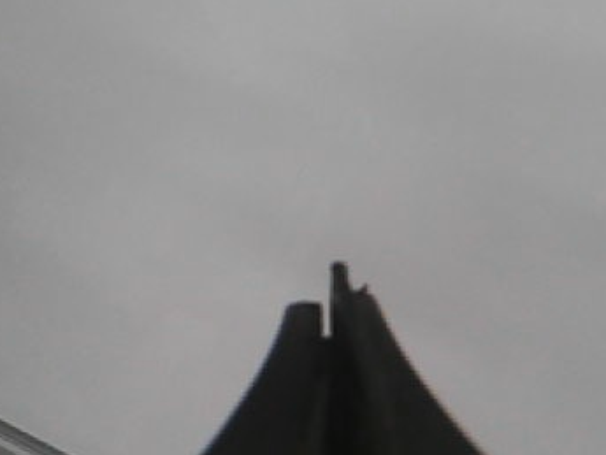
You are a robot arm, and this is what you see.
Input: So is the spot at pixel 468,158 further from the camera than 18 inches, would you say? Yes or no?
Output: no
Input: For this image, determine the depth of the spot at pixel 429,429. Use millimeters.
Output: 83 millimeters
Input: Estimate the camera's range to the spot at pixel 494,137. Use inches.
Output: 12.9 inches
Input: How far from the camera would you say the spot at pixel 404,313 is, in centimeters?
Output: 34.9 centimeters
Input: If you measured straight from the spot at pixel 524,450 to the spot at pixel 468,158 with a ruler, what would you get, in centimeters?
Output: 11.2 centimeters
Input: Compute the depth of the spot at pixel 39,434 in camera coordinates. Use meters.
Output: 0.434 meters
